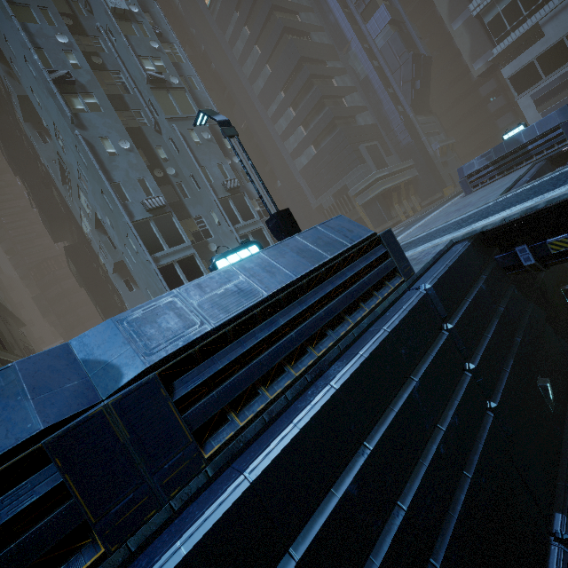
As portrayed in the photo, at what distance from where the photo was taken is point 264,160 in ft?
132

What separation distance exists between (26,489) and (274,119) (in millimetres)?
44881

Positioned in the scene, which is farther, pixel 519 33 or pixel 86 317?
pixel 86 317

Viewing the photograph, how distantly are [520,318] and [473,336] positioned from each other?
2.95 metres

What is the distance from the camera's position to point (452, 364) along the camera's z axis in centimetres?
538

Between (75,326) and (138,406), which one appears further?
(75,326)

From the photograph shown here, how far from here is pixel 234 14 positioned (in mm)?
37500

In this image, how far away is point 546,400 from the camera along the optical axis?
302 inches

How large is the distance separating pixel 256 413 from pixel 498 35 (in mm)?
50557

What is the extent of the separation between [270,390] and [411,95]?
46.2 meters

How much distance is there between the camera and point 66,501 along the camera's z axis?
2502 millimetres

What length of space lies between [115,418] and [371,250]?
5.08 meters

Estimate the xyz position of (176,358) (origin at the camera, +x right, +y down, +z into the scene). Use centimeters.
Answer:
(-126, 88, 333)

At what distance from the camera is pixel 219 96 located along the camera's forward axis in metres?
40.5

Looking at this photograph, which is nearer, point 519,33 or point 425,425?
point 425,425

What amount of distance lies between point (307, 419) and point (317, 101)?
3913 cm

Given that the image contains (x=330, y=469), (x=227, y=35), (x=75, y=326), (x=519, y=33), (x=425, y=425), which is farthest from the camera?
(x=75, y=326)

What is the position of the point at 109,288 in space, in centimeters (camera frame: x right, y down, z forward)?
(-1764, 49, 2872)

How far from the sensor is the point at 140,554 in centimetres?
259

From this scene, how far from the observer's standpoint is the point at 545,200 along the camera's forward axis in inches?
246

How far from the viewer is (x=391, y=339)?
183 inches

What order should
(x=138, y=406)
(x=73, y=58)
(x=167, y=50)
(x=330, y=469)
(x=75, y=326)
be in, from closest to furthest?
(x=138, y=406), (x=330, y=469), (x=73, y=58), (x=167, y=50), (x=75, y=326)

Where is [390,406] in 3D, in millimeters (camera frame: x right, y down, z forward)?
(1627, 1856, 4320)
